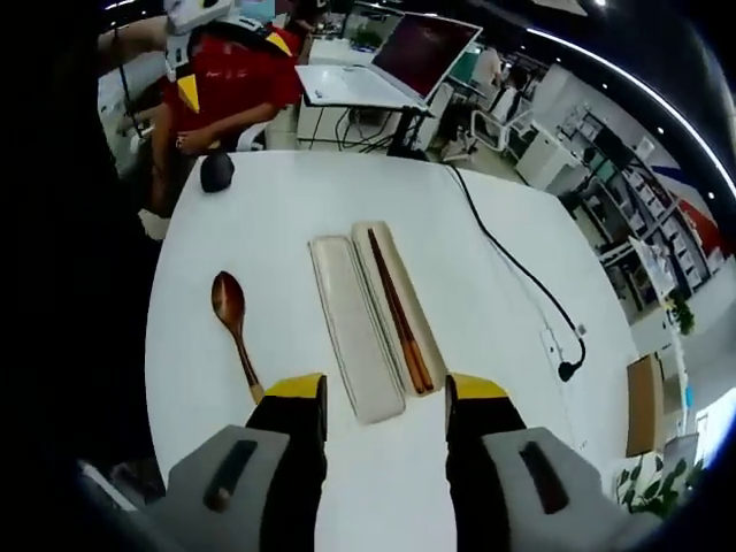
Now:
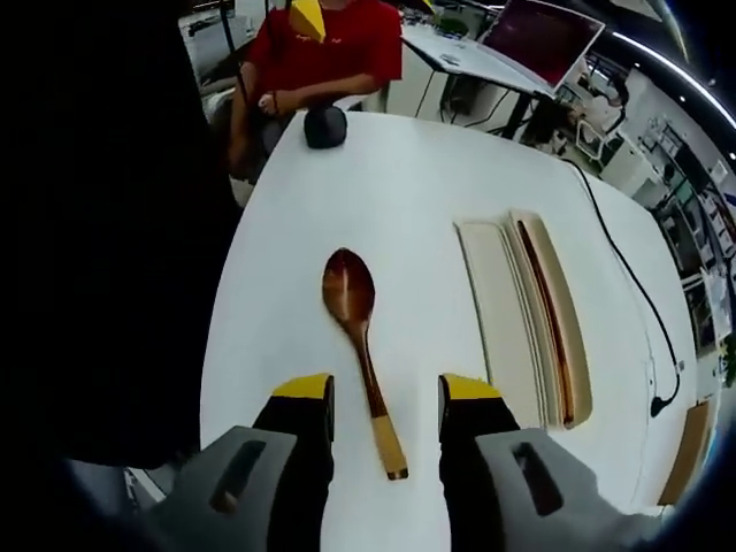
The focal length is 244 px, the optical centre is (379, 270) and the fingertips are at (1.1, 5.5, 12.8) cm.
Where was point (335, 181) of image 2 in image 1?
[221, 219]
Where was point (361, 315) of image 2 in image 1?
[236, 317]
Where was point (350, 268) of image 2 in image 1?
[226, 285]
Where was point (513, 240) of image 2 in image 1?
[360, 249]
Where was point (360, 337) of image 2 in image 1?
[236, 331]
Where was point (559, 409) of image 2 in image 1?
[411, 381]
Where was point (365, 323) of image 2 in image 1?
[239, 322]
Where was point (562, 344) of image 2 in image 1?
[410, 328]
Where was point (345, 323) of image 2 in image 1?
[227, 323]
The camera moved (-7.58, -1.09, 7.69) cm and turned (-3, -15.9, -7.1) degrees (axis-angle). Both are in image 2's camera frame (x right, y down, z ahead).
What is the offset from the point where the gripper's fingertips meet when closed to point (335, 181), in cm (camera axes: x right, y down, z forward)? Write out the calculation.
Same point in image 1: (221, 219)
Lens distortion: too large to triangulate
Depth ≈ 25.9 cm
Right of the camera ≈ -5.0 cm
Down from the camera ≈ -10.0 cm
From the fingertips = (right, down, depth) - fingertips = (-5.0, -10.0, 25.9) - (1.1, 5.5, 12.8) = (-6.1, -15.5, 13.1) cm
Is that point where the fingertips would close? no
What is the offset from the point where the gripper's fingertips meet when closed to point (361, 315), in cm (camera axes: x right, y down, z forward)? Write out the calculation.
Same point in image 1: (236, 317)
Lens distortion: too large to triangulate
Depth ≈ 17.9 cm
Right of the camera = (x - centre x) × depth / focal length = (361 - 379) × 17.9 / 244 = -1.3 cm
Down from the camera = (y - centre y) × depth / focal length = (315 - 270) × 17.9 / 244 = 3.3 cm
From the fingertips = (right, down, depth) - fingertips = (-1.3, 3.3, 17.9) - (1.1, 5.5, 12.8) = (-2.4, -2.2, 5.1) cm
Is that point where the fingertips would close? no
